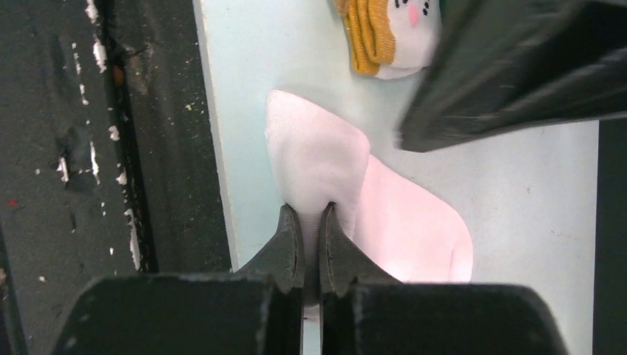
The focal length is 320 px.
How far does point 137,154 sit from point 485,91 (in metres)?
0.14

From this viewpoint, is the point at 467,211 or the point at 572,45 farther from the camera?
the point at 467,211

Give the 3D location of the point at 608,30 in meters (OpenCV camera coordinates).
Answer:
(0.060, -0.030, 0.065)

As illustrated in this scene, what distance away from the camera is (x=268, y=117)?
14.2 centimetres

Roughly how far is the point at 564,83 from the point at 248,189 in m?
0.12

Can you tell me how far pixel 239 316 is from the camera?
0.03 meters

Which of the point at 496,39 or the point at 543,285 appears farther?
the point at 543,285

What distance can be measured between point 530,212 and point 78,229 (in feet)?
1.02

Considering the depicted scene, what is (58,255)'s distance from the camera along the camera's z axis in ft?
0.39

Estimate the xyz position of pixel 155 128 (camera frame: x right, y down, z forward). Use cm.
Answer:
(-7.6, -2.3, 14.9)

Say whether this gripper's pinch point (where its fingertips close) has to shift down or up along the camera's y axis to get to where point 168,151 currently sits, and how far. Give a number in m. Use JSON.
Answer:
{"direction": "up", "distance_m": 0.029}

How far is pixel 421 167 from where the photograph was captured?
0.21 m

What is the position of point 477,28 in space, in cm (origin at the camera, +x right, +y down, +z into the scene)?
(3.7, -3.5, 7.3)

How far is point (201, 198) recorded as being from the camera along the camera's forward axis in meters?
0.16

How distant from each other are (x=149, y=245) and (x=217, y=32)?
0.10m

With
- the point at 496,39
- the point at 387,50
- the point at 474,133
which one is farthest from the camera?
the point at 387,50

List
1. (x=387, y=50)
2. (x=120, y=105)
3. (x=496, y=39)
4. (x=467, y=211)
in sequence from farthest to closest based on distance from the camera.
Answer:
(x=467, y=211) > (x=387, y=50) > (x=120, y=105) > (x=496, y=39)

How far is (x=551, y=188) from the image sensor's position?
28.4cm

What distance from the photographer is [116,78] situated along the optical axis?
5.41 inches

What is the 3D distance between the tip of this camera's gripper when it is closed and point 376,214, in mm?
48

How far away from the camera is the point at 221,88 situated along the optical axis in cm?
14.6

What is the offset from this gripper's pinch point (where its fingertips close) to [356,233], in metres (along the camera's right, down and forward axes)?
(0.023, 0.014, 0.025)

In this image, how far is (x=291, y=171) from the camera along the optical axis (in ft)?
0.46

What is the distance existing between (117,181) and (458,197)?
0.672 feet

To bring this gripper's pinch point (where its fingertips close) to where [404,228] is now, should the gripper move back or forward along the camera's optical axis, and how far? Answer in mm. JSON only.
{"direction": "forward", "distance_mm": 44}

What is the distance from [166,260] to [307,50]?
127 millimetres

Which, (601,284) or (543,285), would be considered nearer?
(543,285)
